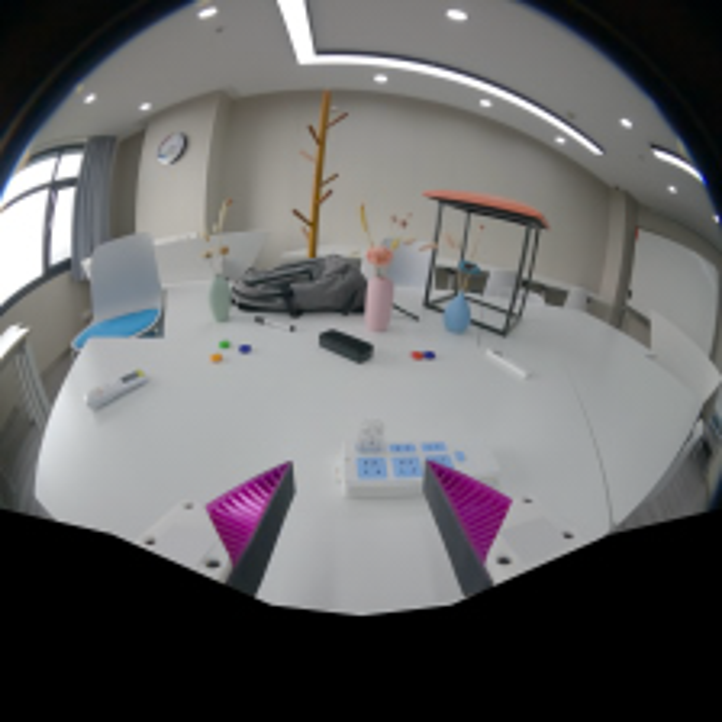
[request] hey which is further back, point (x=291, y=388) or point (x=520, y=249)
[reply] point (x=520, y=249)
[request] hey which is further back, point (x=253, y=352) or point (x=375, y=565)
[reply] point (x=253, y=352)
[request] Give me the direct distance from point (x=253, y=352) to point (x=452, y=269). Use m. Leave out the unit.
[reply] 2.52
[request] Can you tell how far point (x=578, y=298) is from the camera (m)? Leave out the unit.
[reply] 2.56
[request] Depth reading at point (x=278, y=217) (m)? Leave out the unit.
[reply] 2.55
